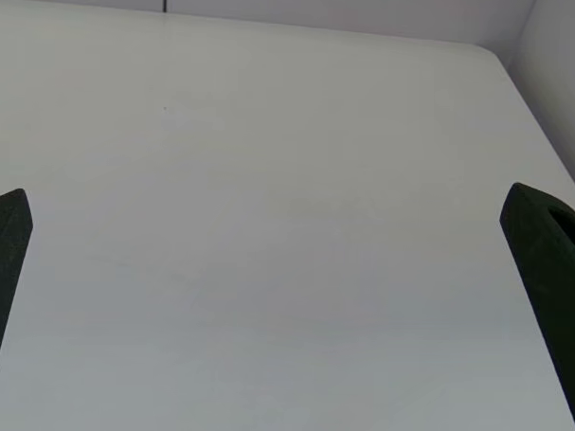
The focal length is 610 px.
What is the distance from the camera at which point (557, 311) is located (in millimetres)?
110

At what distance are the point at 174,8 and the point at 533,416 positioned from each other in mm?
528

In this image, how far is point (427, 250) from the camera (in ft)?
1.367

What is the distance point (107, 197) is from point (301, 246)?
137mm

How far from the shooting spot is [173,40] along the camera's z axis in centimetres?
61.3

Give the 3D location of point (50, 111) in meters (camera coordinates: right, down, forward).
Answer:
(-0.195, -0.086, 0.485)

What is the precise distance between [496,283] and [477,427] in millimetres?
112

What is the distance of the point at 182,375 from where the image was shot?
0.310 meters

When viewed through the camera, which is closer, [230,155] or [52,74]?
[230,155]

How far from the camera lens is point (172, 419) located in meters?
0.290

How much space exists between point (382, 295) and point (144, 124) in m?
0.237

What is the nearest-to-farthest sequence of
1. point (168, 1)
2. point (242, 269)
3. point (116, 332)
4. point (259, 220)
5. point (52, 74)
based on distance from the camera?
point (116, 332), point (242, 269), point (259, 220), point (52, 74), point (168, 1)

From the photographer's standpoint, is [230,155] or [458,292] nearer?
[458,292]

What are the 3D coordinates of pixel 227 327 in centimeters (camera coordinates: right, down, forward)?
(-3.4, 6.3, 33.9)

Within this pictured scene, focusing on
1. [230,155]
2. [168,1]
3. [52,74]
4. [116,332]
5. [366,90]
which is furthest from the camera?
[168,1]

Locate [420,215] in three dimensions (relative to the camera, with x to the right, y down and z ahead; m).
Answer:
(0.091, 0.000, 0.447)

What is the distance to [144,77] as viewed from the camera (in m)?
0.547

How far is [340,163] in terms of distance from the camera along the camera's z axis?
48.4 cm

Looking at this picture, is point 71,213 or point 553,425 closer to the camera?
point 553,425

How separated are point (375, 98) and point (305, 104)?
7.0 centimetres

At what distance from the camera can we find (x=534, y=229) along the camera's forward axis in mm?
120

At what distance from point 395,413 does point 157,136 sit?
27.8 cm

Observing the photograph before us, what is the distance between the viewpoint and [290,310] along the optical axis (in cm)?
35.7
